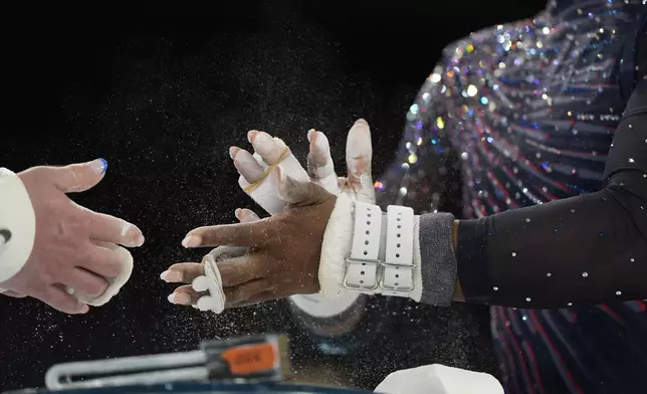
How long is the gray wristband, as best you can tell in mm? -> The length of the gray wristband is about 78 mm.
